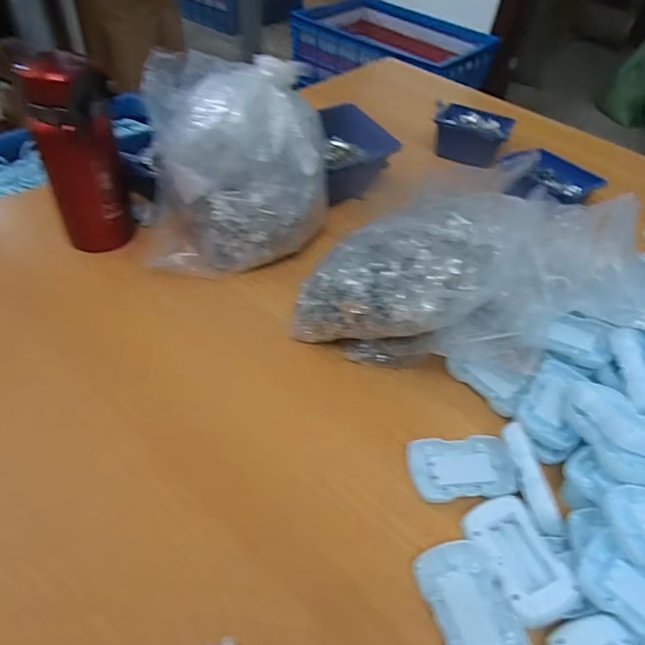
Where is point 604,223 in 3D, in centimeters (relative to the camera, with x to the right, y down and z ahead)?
(29.7, -10.4, 52.3)

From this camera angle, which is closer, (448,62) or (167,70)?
(167,70)

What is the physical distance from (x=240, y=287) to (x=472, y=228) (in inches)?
10.52

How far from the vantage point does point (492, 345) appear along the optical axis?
47.6cm

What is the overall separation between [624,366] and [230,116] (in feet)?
1.51

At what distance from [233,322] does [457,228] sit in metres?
0.26

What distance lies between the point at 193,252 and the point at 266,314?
0.398 feet

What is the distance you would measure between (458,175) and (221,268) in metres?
0.33

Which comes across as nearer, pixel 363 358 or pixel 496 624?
pixel 496 624

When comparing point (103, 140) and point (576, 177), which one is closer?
point (103, 140)

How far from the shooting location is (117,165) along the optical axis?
56.8cm

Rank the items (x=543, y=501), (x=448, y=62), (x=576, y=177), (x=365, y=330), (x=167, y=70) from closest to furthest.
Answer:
(x=543, y=501) < (x=365, y=330) < (x=167, y=70) < (x=576, y=177) < (x=448, y=62)

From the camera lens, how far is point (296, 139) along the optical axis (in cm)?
54.5

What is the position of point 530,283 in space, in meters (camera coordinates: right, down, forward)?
(0.194, -0.036, 0.463)

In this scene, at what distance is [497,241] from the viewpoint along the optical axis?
18.29 inches

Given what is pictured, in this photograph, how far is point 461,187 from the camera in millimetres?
606

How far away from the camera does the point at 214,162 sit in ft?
1.78

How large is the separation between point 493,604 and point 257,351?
1.032 ft

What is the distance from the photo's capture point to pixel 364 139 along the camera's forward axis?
743 millimetres

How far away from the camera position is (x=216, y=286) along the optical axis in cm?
57.0

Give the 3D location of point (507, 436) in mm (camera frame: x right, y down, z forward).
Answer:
(166, 102, 445)

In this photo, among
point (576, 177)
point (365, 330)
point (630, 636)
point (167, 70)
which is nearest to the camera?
point (630, 636)

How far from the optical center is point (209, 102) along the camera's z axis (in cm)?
52.5
